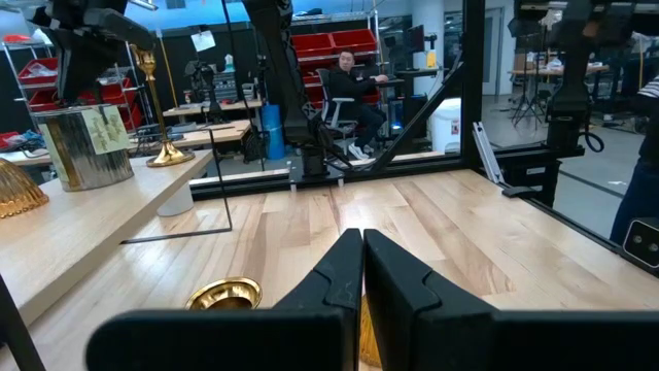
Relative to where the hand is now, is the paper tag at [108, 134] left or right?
left

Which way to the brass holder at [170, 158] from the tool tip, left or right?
left

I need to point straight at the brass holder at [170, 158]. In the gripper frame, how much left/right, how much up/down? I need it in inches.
left by 9.5 inches, down by 2.6 inches

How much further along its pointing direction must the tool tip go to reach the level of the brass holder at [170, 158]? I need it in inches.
14.3 inches

